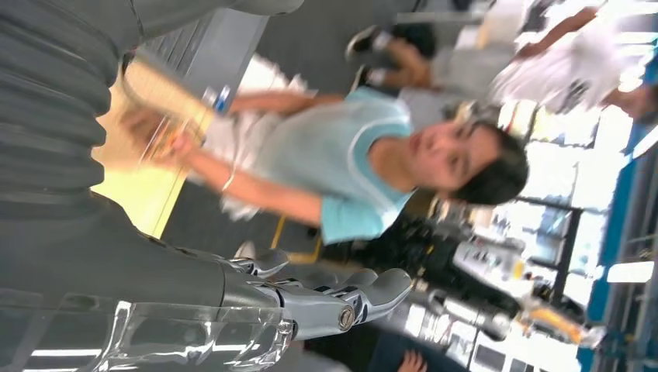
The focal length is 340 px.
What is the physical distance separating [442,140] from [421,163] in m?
0.059

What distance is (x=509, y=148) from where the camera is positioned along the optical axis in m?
0.606

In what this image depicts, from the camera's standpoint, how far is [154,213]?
1.782 feet

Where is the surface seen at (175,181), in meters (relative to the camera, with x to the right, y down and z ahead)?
(-0.256, -0.015, 0.563)

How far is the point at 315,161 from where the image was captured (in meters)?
0.844

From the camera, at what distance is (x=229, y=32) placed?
1.869ft

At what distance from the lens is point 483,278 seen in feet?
5.329

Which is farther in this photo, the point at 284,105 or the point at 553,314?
the point at 553,314

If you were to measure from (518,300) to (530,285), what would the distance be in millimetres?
87

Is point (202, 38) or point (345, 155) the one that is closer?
point (202, 38)

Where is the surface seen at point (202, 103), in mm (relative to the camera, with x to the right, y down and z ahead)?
(-212, -148, 566)

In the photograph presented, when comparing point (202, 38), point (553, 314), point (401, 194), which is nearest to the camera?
point (202, 38)

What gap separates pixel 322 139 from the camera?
851 mm

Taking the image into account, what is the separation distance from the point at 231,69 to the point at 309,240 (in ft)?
6.059

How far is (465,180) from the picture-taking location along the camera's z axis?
0.637 metres

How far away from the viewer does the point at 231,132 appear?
88.7 centimetres

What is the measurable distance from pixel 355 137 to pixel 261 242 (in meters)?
1.273

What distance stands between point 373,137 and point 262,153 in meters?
0.310

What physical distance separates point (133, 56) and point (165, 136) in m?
0.114

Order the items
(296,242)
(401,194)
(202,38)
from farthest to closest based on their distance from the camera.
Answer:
(296,242) > (401,194) > (202,38)

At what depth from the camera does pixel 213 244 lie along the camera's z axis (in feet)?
5.368

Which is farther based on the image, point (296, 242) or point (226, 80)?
point (296, 242)

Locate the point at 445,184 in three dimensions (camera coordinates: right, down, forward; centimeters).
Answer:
(23.2, -1.1, 66.0)
